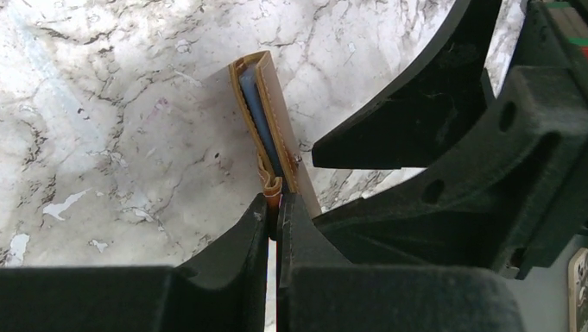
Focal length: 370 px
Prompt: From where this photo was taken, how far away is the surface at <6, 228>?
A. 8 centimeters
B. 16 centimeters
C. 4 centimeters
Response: B. 16 centimeters

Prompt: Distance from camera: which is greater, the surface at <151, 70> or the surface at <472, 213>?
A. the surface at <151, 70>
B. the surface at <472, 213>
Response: A. the surface at <151, 70>

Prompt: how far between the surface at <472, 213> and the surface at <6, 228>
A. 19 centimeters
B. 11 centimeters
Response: A. 19 centimeters

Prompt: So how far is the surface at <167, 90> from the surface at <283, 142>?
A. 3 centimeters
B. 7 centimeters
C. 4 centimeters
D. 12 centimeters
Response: B. 7 centimeters

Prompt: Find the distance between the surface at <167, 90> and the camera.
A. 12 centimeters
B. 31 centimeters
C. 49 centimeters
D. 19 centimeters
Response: D. 19 centimeters

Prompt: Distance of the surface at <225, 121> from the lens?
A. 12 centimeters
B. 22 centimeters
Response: B. 22 centimeters

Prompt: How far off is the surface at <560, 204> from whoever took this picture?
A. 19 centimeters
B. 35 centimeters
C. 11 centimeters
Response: C. 11 centimeters

